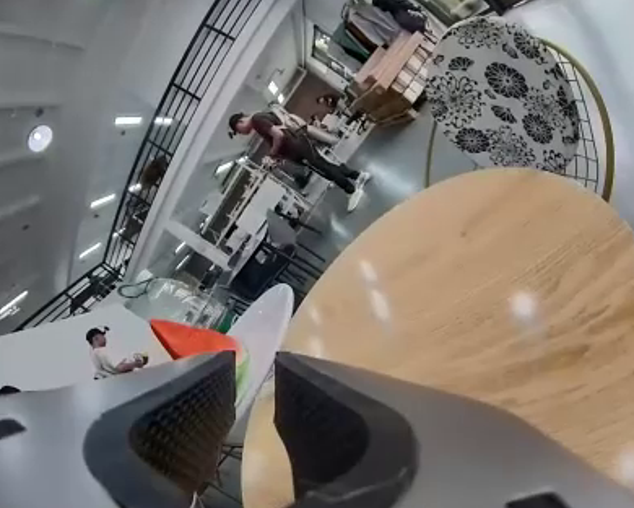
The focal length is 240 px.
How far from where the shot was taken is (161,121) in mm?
3704

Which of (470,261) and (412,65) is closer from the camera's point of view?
(470,261)

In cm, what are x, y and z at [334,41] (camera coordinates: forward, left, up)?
(334.8, -46.4, 347.0)

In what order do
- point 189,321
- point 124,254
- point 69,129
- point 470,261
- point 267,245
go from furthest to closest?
point 124,254 → point 69,129 → point 267,245 → point 189,321 → point 470,261

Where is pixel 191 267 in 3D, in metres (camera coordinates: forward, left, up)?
(5.419, 3.005, -0.371)

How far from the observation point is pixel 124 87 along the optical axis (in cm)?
319.6

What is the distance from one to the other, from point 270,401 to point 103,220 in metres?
6.561

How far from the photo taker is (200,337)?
0.134 m

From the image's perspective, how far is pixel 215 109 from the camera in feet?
11.536

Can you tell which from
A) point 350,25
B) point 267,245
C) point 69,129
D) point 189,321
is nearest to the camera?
point 189,321

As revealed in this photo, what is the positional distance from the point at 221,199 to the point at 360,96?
3.119m

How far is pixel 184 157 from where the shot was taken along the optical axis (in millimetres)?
3822

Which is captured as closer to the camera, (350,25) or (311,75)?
(350,25)

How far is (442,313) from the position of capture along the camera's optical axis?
0.856 ft

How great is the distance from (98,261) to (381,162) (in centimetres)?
709.1

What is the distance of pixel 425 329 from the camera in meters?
0.267

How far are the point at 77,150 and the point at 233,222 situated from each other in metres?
3.778

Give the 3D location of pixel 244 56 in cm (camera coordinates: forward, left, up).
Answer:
(313.8, 100.5, 317.2)

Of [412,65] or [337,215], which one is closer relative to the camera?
[412,65]

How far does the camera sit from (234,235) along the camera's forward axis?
4.615 metres

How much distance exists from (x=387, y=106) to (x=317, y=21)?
262.3 cm

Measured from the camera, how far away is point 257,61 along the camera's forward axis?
3.380 metres

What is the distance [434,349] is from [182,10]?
536.5cm
